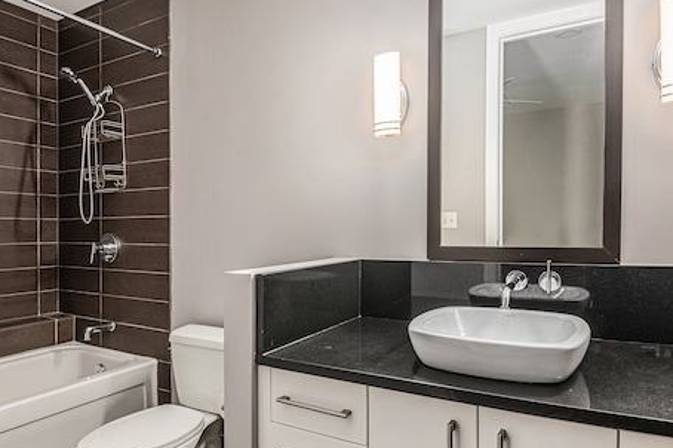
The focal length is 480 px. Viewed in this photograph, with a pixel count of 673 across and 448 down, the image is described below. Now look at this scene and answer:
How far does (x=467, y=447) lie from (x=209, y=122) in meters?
1.88

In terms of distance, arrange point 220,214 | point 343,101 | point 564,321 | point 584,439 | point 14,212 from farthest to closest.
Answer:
point 14,212, point 220,214, point 343,101, point 564,321, point 584,439

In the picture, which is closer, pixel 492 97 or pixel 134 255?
pixel 492 97

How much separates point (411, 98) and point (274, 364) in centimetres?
111

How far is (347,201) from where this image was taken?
1.98 m

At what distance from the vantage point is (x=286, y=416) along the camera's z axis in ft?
4.53

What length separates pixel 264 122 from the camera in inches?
86.8

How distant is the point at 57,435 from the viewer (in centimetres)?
213

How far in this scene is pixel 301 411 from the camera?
53.3 inches

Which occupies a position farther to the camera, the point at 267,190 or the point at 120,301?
the point at 120,301

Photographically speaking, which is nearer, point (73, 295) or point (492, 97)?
point (492, 97)

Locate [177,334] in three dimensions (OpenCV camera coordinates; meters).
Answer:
(-0.76, 0.52, 2.27)

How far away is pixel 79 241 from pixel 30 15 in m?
1.42

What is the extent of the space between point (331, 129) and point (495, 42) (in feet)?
2.36

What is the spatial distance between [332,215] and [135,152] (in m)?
1.32

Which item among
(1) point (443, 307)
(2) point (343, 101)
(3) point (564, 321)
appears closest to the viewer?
(3) point (564, 321)

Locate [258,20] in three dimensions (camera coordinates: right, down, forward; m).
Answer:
(-0.37, -0.96, 2.22)

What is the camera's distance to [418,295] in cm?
179

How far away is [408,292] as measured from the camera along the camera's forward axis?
1.81 m

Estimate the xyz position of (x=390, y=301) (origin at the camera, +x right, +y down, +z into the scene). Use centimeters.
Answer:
(21, 30, 185)

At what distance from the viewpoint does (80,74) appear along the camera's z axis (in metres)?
2.88

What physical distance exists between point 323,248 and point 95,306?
164 centimetres

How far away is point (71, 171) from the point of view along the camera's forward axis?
298 centimetres
